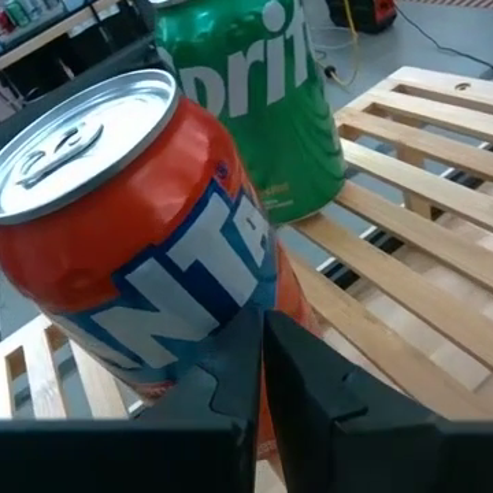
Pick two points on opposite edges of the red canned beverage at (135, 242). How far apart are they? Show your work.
Actual size ~ 6.2 cm
Opposite edges: (24, 295), (251, 188)
Size in the image = sqrt((251 - 24)**2 + (295 - 188)**2) = 251 px
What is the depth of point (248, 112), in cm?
18.9
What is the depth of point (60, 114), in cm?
12.0
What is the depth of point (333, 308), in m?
0.193
